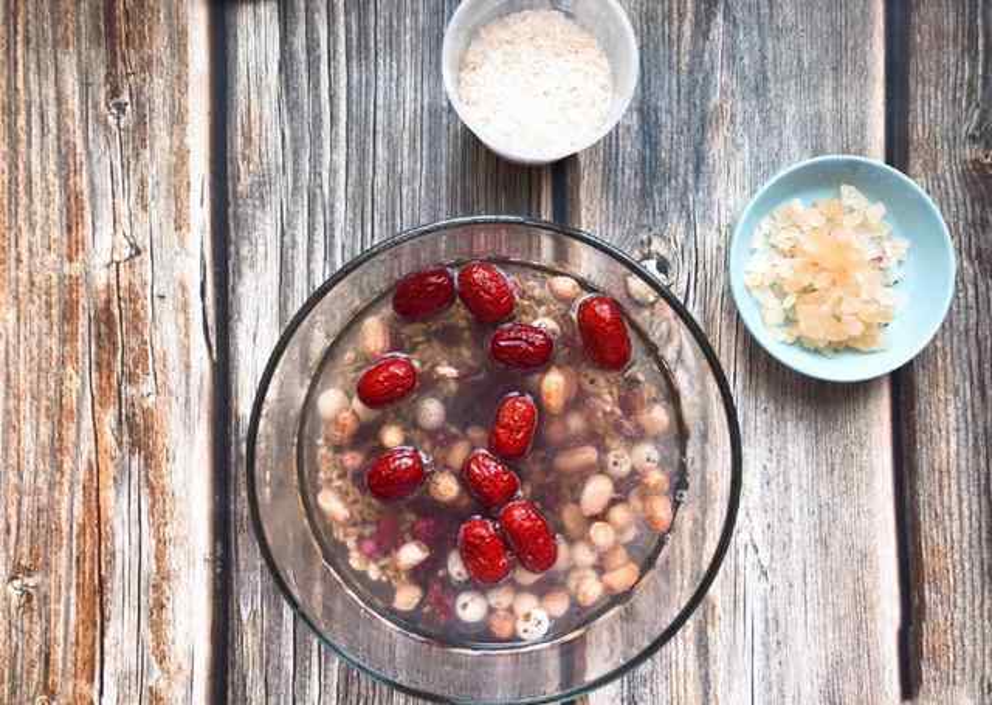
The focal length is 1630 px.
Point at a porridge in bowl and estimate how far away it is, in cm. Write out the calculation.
Position in the image: (492, 454)
Edge pixels: (482, 646), (504, 262)
Size in pixels = sqrt((504 - 482)^2 + (646 - 262)^2) = 385 px
Actual size: about 15.3 cm
Depth = focal length * actual size / size in pixels = 1630 * 15.3 / 385 = 64.8 cm
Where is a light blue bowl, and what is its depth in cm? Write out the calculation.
Position in the image: (915, 270)
Edge pixels: (803, 161), (909, 360)
Size in pixels = sqrt((909 - 803)^2 + (360 - 161)^2) = 225 px
Actual size: about 9.5 cm
Depth = focal length * actual size / size in pixels = 1630 * 9.5 / 225 = 68.8 cm
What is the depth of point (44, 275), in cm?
69.6
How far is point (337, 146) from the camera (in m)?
0.694
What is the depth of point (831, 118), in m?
0.701
